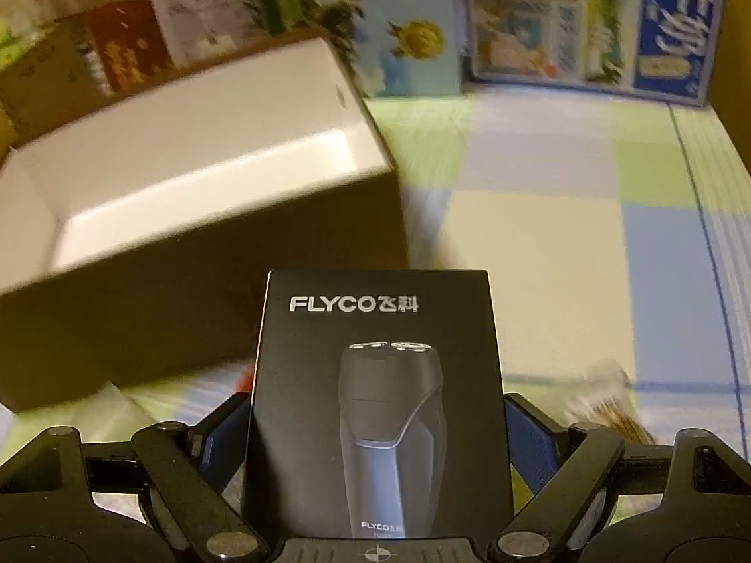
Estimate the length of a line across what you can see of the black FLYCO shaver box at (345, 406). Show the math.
Actual size ≈ 6.8 cm
Endpoints: (253, 405), (502, 410)
Size in pixels = √((502 − 253)² + (410 − 405)²) = 249 px
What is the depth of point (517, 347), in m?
0.306
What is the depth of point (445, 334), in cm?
14.2
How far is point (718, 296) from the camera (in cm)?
30.2
